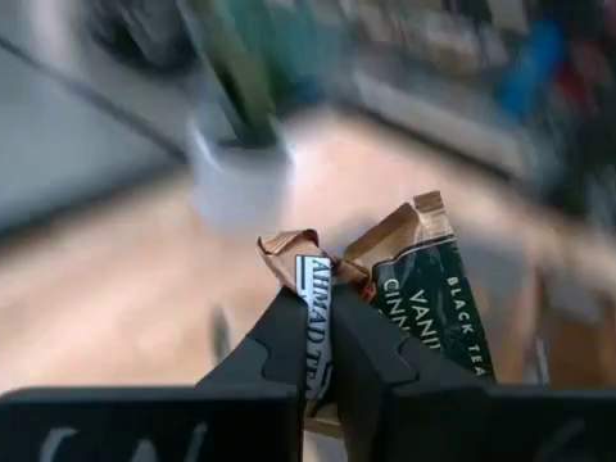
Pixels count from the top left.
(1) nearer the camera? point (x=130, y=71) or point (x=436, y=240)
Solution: Point (x=436, y=240)
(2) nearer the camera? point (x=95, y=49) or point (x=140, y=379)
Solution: Point (x=140, y=379)
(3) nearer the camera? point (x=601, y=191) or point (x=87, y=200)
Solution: Point (x=87, y=200)
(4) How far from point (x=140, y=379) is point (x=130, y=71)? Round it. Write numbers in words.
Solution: Three hundred fifteen centimetres
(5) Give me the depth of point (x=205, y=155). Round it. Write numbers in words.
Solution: Thirty-six centimetres
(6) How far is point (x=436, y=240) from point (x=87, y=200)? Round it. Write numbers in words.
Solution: Thirty-five centimetres
